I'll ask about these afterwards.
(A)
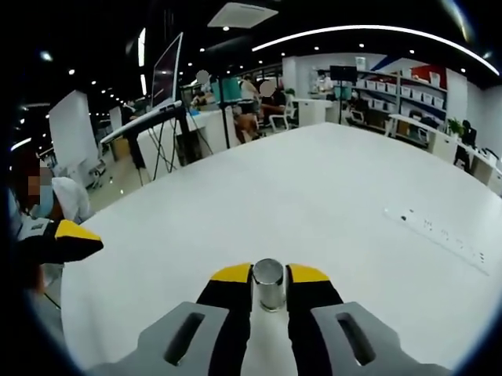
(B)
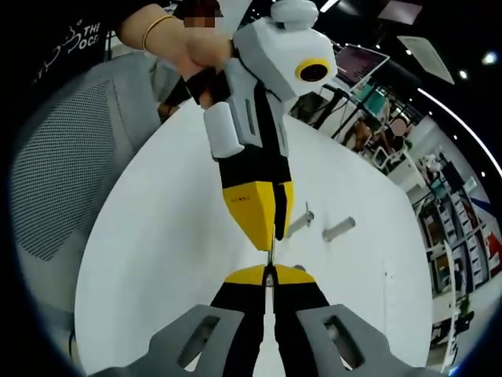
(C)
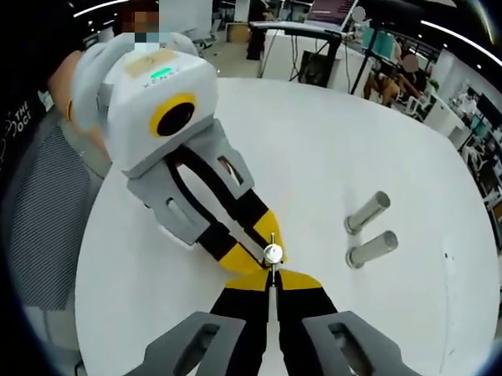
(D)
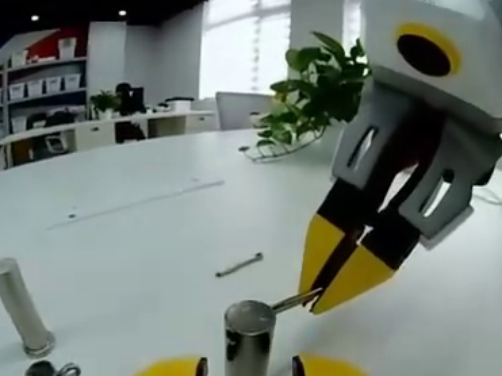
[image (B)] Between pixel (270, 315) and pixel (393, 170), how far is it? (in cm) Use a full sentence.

The distance separating pixel (393, 170) and pixel (270, 315) is roughly 365.3 centimeters.

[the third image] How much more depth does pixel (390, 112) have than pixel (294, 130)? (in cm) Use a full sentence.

The camera's distance to pixel (390, 112) is greater than its distance to pixel (294, 130) by 10.9 centimeters.

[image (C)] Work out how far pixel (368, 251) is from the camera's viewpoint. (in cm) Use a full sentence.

Pixel (368, 251) is at a depth of 13.3 centimeters.

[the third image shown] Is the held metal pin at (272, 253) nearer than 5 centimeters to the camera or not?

no

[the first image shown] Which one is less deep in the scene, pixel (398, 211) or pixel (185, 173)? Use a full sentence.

Out of pixel (398, 211) and pixel (185, 173), closest to the camera is pixel (398, 211).

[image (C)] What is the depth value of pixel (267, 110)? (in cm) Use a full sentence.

The z-distance from the camera to pixel (267, 110) is 31.7 centimeters.

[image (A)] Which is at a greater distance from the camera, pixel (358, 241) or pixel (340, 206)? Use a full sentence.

Of pixel (358, 241) and pixel (340, 206), the more remote from the camera is pixel (340, 206).

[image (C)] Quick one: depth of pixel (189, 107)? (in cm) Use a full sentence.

Looking through the camera, pixel (189, 107) is about 7.7 centimeters away.

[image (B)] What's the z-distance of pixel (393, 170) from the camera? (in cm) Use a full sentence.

From where the picture was taken, pixel (393, 170) is about 259.6 centimeters away.

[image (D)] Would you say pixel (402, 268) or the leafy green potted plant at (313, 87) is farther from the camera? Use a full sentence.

Checking pixel (402, 268) against the leafy green potted plant at (313, 87), the farther from the camera turns out to be the leafy green potted plant at (313, 87).

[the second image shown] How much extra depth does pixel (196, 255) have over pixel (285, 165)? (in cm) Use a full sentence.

The extra depth of pixel (196, 255) over pixel (285, 165) is 4.1 centimeters.

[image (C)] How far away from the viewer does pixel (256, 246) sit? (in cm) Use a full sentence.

Pixel (256, 246) sits 17.4 centimeters from the camera.

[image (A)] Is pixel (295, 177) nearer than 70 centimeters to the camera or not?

yes

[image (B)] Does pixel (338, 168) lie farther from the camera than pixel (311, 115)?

no

